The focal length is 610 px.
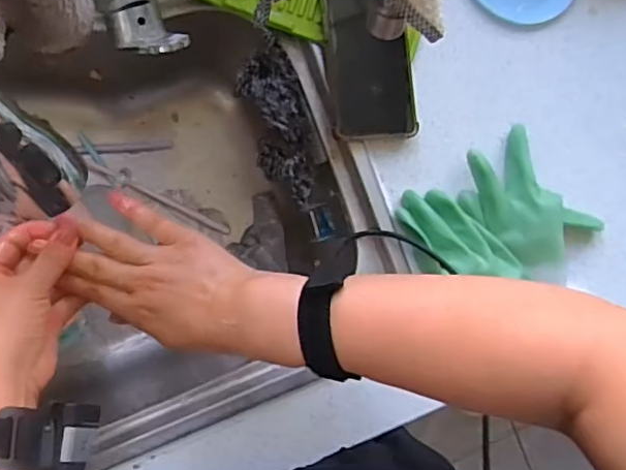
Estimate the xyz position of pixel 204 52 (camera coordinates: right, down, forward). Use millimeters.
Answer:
(-124, -208, 665)

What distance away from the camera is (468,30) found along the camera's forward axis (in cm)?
58.5

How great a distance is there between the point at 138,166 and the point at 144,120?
58mm

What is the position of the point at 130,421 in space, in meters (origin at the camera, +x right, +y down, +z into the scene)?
(-0.152, 0.155, 0.495)

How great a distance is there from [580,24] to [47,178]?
53.6 centimetres

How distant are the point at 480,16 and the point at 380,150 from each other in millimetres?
170

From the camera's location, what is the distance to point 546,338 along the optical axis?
30.3 centimetres

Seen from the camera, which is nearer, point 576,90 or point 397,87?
point 397,87

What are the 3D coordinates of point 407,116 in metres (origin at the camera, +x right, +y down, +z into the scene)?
(0.081, -0.106, 0.549)

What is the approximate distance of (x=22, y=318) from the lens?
0.356 metres

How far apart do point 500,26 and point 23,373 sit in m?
0.518

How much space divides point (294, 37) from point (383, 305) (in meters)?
0.295

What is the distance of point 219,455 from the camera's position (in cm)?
50.9

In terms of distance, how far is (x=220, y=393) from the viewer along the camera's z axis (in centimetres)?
51.6

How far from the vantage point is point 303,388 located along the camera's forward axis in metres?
0.536

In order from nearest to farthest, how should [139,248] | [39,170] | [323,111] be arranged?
1. [39,170]
2. [139,248]
3. [323,111]

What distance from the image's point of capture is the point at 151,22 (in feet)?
1.442

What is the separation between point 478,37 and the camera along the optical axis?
590 millimetres

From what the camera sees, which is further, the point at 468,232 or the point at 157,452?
the point at 468,232

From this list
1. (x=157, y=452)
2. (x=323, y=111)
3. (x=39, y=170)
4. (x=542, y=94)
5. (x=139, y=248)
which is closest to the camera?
(x=39, y=170)

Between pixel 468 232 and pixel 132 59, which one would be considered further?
pixel 132 59

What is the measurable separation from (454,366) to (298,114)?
1.006ft

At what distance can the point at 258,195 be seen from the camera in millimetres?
712
